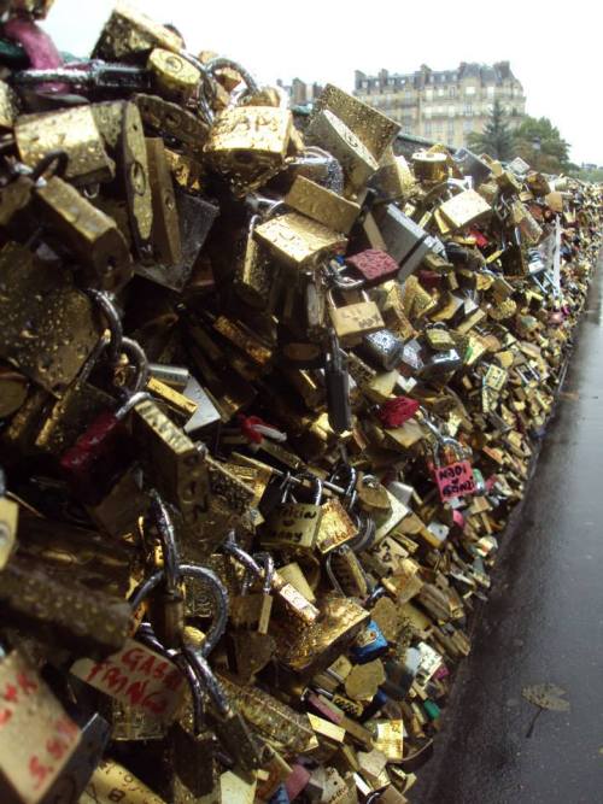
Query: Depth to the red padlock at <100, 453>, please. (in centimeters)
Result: approximately 39.1 centimeters
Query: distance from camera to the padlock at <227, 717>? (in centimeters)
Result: approximately 40.9 centimeters
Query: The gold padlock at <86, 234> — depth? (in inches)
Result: approximately 13.9 inches
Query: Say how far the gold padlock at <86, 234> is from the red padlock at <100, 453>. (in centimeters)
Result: approximately 8.3 centimeters
